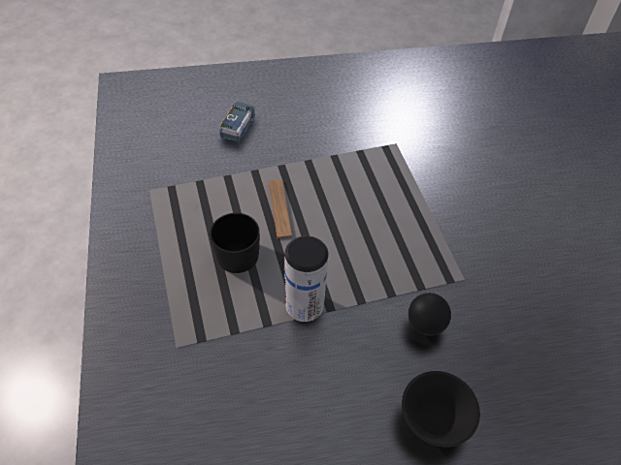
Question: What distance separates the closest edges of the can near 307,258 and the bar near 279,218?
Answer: Around 3.6 inches

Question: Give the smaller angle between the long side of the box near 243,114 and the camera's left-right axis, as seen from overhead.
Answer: Around 70 degrees

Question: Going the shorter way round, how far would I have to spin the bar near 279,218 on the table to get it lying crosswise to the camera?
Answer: Around 81 degrees

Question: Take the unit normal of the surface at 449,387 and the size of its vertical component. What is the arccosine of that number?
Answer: Around 59 degrees

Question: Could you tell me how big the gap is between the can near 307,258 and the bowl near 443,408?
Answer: Around 6.0 inches

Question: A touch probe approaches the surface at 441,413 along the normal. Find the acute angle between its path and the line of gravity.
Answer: Around 0 degrees

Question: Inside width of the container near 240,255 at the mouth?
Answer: Around 2.5 inches

